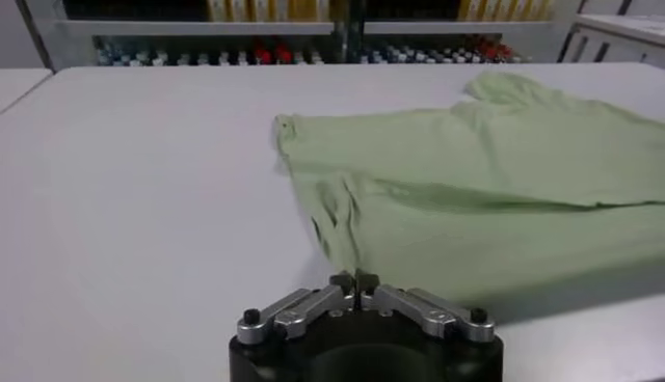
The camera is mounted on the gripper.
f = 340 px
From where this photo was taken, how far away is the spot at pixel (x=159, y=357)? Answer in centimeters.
approx. 20.2 cm
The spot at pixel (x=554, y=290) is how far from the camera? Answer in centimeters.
approx. 25.5 cm
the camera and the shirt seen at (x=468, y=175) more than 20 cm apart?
yes
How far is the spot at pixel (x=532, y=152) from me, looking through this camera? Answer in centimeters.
approx. 40.6 cm
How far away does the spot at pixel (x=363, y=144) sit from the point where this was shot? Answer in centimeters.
approx. 39.8 cm
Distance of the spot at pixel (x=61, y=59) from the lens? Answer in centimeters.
approx. 112.0 cm
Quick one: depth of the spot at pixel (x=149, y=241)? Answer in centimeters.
approx. 27.3 cm
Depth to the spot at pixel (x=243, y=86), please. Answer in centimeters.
approx. 53.4 cm
